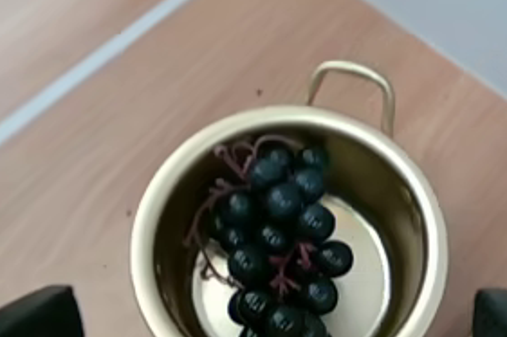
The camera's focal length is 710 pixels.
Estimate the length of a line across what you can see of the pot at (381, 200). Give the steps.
Actual span ≈ 16.4 cm
Edge pixels: (147, 323), (428, 183)
Apparent span = √((428 - 147)² + (323 - 183)²) = 314 px
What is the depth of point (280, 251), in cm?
38.7
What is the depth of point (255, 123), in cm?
40.6
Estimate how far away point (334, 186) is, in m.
0.44
